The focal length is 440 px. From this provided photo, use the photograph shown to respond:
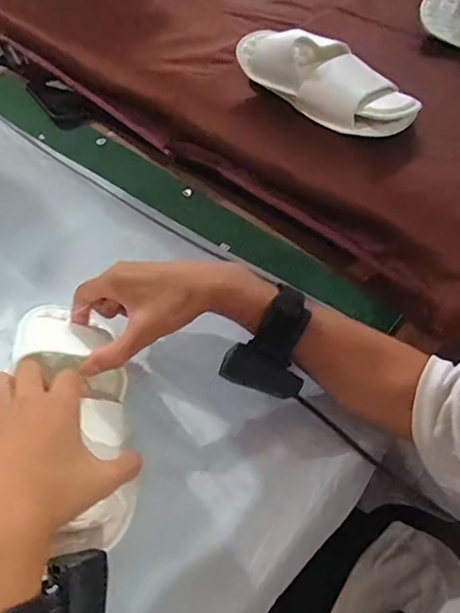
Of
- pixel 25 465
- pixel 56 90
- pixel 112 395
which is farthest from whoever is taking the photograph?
pixel 56 90

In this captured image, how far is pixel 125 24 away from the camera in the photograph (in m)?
0.731

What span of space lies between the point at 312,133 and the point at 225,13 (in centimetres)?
35.4

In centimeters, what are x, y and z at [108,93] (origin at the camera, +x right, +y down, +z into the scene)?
(-18.0, -31.7, 65.9)

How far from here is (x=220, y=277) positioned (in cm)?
37.9

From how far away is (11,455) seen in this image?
262mm

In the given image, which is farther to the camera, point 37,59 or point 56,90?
point 56,90

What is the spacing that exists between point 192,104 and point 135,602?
577 mm

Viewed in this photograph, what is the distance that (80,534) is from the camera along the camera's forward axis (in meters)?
0.303

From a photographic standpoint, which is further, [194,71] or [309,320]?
[194,71]

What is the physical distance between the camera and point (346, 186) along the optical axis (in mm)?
481

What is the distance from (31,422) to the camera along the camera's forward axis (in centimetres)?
28.6

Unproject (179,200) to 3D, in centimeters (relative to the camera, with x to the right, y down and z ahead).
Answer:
(-7.0, -14.7, 61.4)

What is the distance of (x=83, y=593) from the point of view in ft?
0.848

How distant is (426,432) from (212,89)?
0.495 meters

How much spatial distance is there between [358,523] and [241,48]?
0.662 meters

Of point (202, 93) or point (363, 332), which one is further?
point (202, 93)

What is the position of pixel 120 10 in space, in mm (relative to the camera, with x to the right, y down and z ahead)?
(-189, -511, 764)

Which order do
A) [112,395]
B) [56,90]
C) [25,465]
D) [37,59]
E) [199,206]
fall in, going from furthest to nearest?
1. [56,90]
2. [37,59]
3. [199,206]
4. [112,395]
5. [25,465]

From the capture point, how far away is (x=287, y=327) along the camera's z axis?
38.2 cm

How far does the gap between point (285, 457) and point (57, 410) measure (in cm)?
20.8

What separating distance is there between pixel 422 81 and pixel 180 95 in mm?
361

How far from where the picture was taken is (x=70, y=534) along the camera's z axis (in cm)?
29.9
